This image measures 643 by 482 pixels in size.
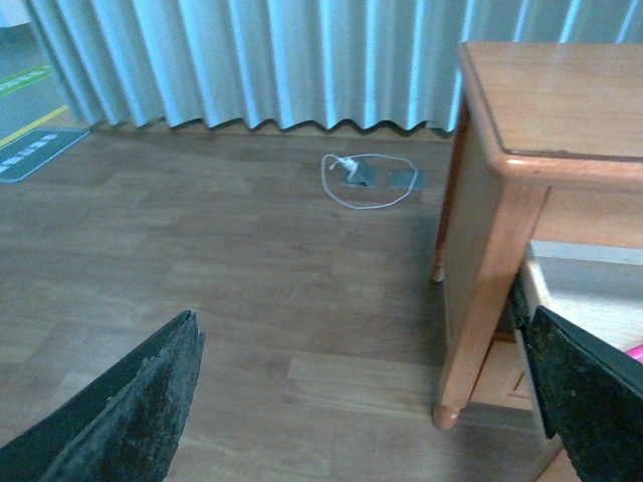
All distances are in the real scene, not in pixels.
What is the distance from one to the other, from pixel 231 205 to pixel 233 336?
1.770 ft

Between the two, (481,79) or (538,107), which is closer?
(538,107)

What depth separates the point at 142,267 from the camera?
1042 mm

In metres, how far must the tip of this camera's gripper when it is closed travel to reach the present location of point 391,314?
0.805

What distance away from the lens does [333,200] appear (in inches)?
50.20

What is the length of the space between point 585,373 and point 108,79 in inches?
77.05

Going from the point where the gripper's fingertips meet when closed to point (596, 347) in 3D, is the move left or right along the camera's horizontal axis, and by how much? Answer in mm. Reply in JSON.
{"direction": "right", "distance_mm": 46}

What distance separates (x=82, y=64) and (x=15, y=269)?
0.993m

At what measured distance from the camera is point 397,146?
5.170ft

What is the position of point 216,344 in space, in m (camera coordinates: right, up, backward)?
(-0.220, -0.207, -0.838)

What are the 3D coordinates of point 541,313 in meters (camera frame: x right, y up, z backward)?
(0.052, -0.016, -0.095)

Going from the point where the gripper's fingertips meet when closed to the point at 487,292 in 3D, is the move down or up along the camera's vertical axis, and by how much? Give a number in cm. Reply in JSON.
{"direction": "down", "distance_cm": 3.3}

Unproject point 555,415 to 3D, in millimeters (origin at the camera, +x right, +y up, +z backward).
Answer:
(52, -38, -89)

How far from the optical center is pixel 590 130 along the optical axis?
36.6 cm

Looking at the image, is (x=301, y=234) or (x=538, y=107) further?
(x=301, y=234)

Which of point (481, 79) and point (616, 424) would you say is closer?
point (616, 424)

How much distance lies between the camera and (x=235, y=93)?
5.289ft

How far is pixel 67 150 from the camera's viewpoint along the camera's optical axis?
166.4cm

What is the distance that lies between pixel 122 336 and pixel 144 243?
0.338 meters

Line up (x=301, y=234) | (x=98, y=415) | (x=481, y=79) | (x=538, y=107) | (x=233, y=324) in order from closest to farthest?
1. (x=98, y=415)
2. (x=538, y=107)
3. (x=481, y=79)
4. (x=233, y=324)
5. (x=301, y=234)

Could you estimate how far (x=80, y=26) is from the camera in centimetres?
149.7

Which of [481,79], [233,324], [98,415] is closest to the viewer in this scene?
[98,415]

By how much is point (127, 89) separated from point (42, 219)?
670mm

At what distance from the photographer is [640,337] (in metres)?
0.426

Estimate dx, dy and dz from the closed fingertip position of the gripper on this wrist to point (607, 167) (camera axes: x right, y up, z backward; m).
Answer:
(0.221, 0.083, -0.219)

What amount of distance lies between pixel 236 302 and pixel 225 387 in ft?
0.730

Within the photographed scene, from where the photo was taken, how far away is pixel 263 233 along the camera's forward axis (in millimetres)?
1147
